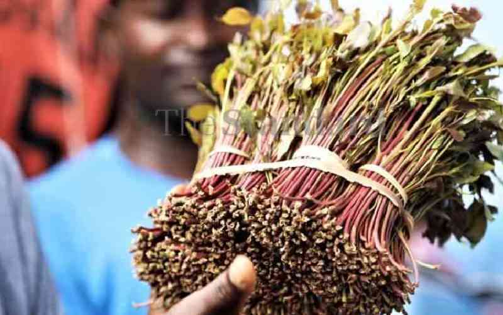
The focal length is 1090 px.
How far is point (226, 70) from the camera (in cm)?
67.2
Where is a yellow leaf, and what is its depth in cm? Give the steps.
Location: (220, 77)
Edges: (216, 92), (227, 59)
Size in pixels = √((227 - 216)² + (92 - 59)²) = 35 px
Real size ≈ 2.1 cm
Distance from the camera = focal length · real size / size in pixels = 1090 · 2.1 / 35 = 65.4 cm
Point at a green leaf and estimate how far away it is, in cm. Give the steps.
Location: (476, 223)
Edges: (473, 246), (478, 201)
Size in pixels = √((478 - 473)² + (246 - 201)²) = 45 px
Real size ≈ 2.7 cm
Distance from the camera = focal length · real size / size in pixels = 1090 · 2.7 / 45 = 65.4 cm
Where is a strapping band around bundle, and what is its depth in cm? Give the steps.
Location: (320, 164)
Edges: (200, 172), (403, 189)
Size in pixels = √((403 - 200)² + (189 - 172)²) = 204 px
Real size ≈ 11.1 cm
Distance from the camera = focal length · real size / size in pixels = 1090 · 11.1 / 204 = 59.3 cm
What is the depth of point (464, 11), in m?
0.620
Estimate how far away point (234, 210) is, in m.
0.582
